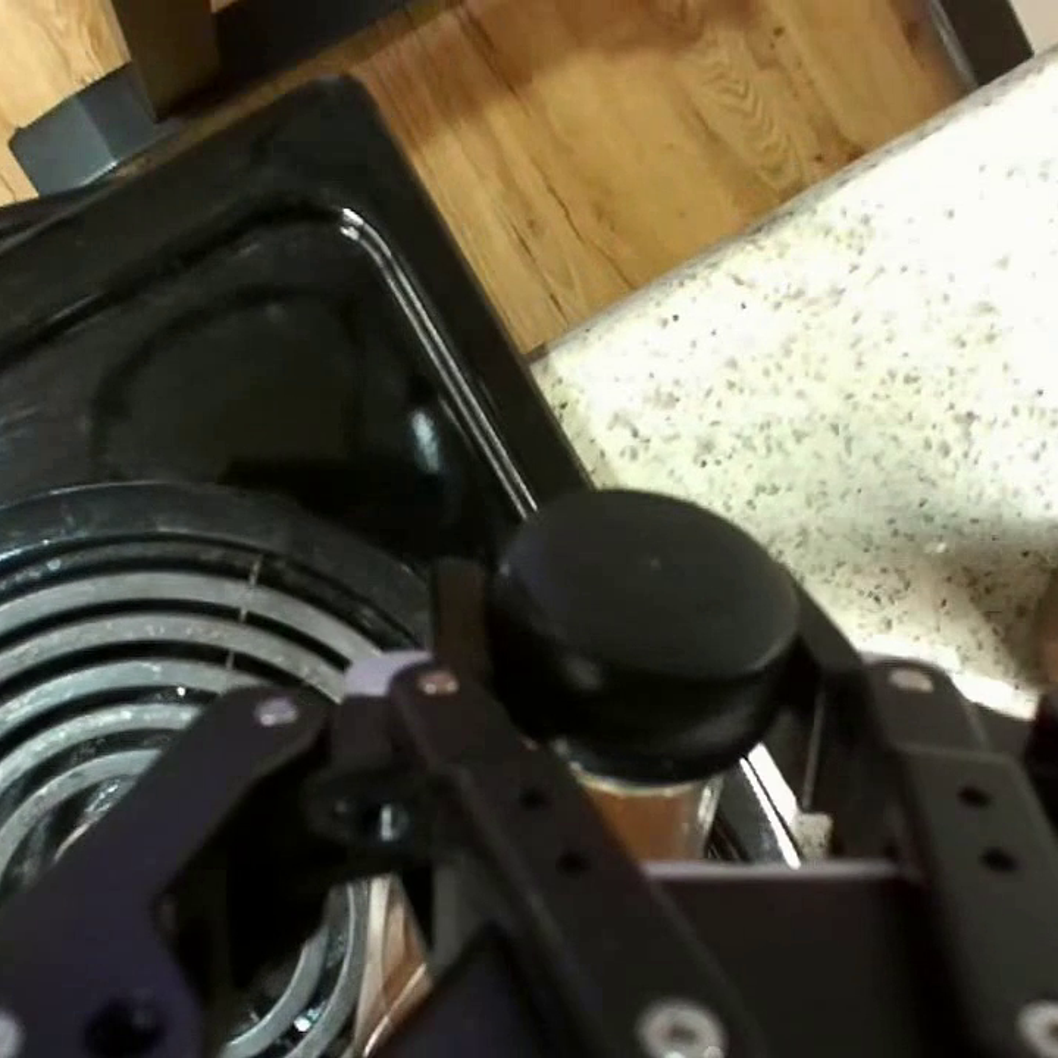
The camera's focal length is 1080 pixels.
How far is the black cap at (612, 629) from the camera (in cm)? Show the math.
True size ≈ 4.1 cm
Endpoints: (486, 594), (781, 676)
Apparent size = √((781 - 486)² + (676 - 594)²) = 306 px
Depth = focal length × true size / apparent size = 1080 × 4.1 / 306 = 14.5 cm
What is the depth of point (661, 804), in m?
0.149
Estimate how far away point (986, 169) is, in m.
0.379
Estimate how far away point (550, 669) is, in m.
0.143
